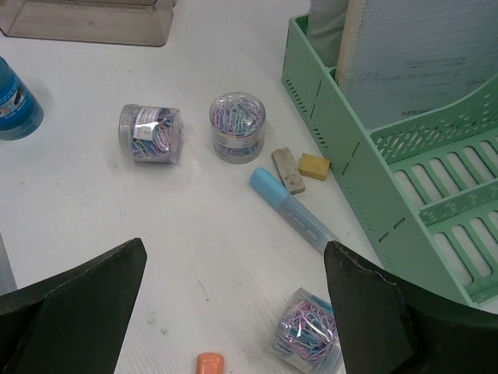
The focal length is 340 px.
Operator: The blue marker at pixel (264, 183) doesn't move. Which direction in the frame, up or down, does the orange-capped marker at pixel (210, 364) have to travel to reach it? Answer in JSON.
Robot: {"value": "up"}
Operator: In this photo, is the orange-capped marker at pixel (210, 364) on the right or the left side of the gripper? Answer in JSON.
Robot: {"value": "left"}
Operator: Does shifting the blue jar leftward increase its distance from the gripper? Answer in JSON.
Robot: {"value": true}
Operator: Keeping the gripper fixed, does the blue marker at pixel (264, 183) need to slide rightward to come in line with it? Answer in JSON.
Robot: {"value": false}
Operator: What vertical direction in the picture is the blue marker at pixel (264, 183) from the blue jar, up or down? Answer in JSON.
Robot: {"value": "down"}
